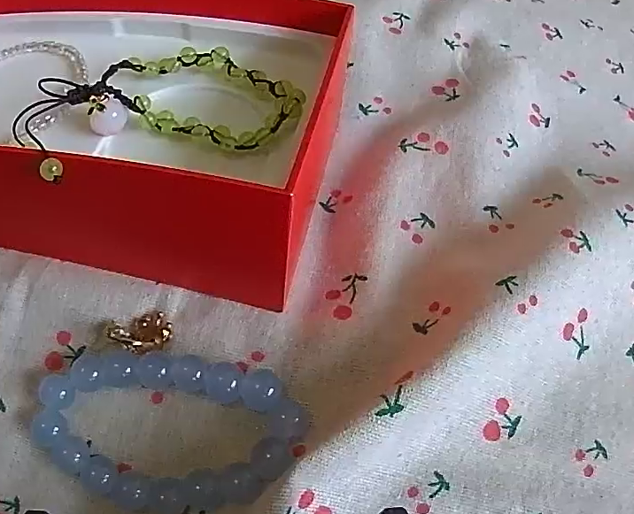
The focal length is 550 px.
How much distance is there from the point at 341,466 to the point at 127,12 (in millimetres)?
177

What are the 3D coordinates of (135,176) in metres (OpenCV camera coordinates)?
(-0.043, -0.021, 0.128)

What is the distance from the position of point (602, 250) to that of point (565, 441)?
0.067m

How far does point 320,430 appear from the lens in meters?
0.143

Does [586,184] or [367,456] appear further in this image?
[586,184]

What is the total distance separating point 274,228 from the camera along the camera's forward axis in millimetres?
135

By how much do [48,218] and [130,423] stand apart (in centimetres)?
6.8

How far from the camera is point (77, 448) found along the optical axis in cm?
14.3

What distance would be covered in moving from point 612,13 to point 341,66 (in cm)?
24.7

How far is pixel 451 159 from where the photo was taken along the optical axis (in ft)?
0.675

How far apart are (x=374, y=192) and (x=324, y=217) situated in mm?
21

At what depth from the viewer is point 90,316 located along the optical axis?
0.165m

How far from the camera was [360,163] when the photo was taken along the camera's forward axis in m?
0.206

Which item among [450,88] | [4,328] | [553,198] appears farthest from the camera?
[450,88]

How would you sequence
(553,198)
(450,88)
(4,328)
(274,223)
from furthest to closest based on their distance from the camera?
(450,88)
(553,198)
(4,328)
(274,223)

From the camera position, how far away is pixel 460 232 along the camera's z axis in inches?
7.54

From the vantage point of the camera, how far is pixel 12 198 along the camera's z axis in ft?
0.480

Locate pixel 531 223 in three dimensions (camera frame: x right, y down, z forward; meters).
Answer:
(0.079, -0.015, 0.191)

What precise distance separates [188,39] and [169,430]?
0.445ft

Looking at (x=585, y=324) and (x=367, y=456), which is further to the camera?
(x=585, y=324)

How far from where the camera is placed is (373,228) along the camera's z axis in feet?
0.616

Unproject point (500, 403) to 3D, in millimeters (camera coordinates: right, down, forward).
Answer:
(58, 42, 157)

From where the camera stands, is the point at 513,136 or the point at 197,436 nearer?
the point at 197,436
